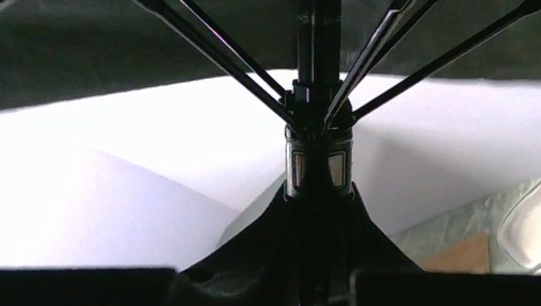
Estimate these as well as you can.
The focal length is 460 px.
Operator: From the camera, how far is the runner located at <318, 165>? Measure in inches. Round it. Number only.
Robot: 5
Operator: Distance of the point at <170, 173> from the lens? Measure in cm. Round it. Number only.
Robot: 105
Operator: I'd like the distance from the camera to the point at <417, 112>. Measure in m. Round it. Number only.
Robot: 0.65
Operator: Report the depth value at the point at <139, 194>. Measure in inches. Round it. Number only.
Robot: 40
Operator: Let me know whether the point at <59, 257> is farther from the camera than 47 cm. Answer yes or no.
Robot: yes
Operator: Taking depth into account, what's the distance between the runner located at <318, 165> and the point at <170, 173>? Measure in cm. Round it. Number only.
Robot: 95
